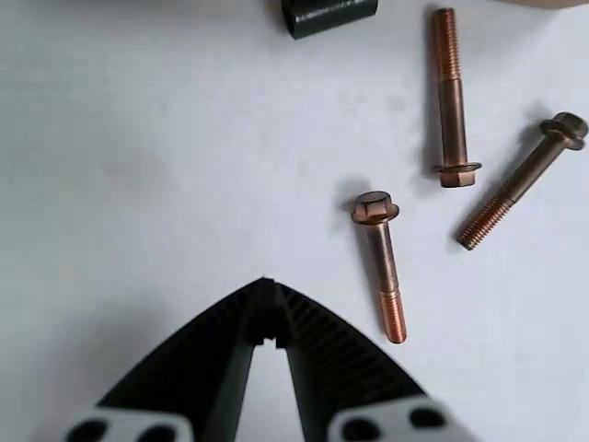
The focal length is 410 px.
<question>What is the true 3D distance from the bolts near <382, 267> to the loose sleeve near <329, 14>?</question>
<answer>Just about 10.8 cm.</answer>
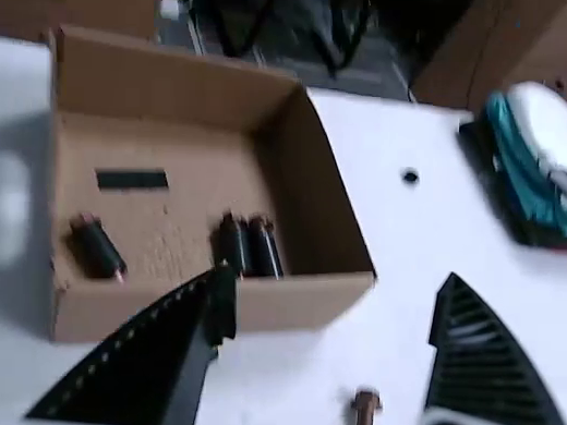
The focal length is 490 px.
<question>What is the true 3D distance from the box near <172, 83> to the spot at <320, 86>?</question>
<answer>Just about 143.8 cm.</answer>
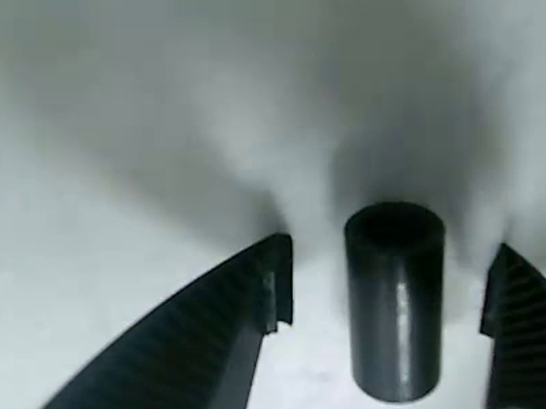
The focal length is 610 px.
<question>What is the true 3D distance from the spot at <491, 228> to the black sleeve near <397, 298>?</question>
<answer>Just about 2.4 cm.</answer>
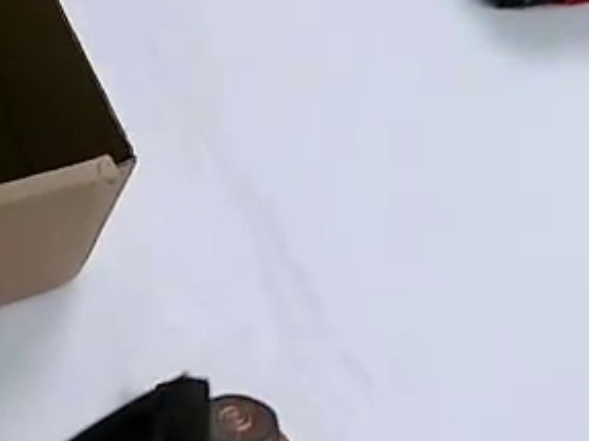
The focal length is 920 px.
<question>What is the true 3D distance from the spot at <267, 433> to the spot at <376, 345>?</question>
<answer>Just about 18.9 cm.</answer>
